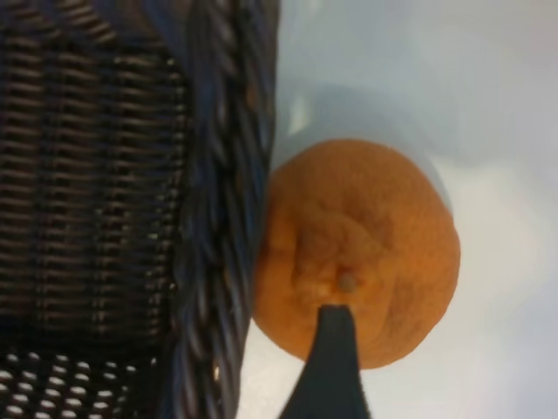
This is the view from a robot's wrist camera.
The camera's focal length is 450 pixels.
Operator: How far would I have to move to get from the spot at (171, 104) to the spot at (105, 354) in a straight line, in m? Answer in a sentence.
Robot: The segment joining the spot at (171, 104) and the spot at (105, 354) has a length of 0.117 meters.
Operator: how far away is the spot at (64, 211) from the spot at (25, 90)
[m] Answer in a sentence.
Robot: Taking depth into account, the spot at (25, 90) and the spot at (64, 211) are 0.055 meters apart.
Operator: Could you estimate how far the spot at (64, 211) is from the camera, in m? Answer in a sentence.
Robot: In this image, the depth of the spot at (64, 211) is roughly 0.201 meters.
